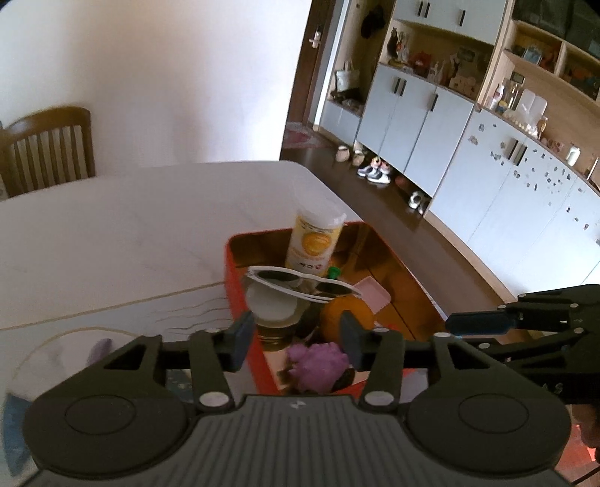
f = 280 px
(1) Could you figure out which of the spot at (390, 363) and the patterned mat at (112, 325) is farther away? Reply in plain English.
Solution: That would be the patterned mat at (112, 325).
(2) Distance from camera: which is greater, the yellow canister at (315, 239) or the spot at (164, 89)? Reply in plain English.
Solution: That's the spot at (164, 89).
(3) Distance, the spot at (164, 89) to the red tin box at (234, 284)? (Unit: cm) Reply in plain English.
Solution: The distance is about 100 cm.
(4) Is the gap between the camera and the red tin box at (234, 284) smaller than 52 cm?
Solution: yes
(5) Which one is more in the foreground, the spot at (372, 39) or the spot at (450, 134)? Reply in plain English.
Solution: The spot at (450, 134), by the look of it.
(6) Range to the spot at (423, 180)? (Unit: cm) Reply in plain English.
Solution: Depth: 196 cm.
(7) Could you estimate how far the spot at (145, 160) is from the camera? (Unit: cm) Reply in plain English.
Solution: Looks like 102 cm.
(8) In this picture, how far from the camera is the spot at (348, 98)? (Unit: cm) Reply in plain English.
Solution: Estimated at 261 cm.
